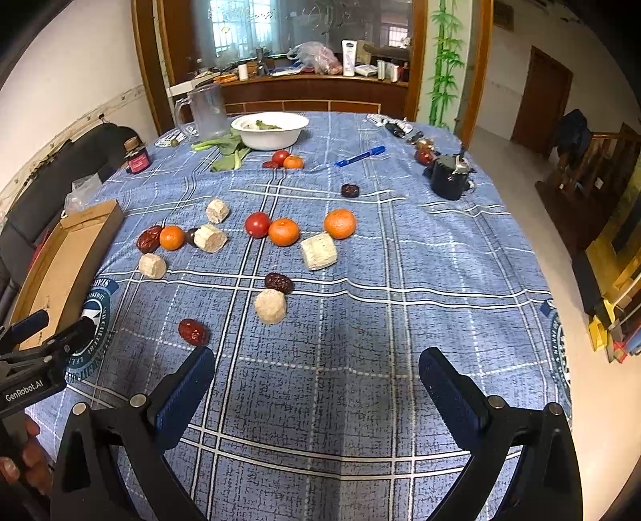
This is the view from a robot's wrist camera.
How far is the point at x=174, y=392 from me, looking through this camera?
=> 0.068 m
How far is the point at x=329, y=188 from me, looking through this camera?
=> 0.340 m
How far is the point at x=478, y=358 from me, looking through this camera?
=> 0.182 m
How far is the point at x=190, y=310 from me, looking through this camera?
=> 0.225 m
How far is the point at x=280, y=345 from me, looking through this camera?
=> 0.202 m
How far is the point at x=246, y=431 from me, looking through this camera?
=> 0.155 m
